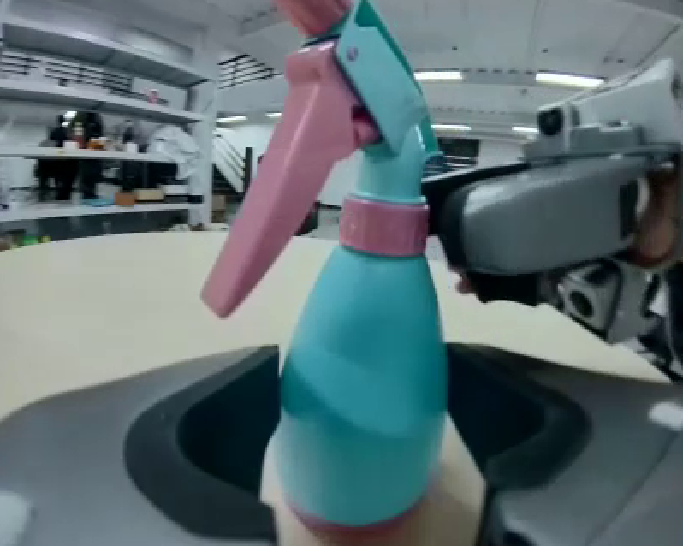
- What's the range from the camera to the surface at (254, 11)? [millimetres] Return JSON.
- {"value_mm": 1925}
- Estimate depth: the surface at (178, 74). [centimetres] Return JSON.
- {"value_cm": 173.3}
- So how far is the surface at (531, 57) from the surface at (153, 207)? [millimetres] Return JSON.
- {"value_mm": 4507}
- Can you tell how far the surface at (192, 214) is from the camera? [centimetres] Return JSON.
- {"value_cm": 251.7}
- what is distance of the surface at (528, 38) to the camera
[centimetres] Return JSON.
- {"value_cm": 167.1}
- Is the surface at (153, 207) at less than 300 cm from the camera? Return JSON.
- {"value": true}
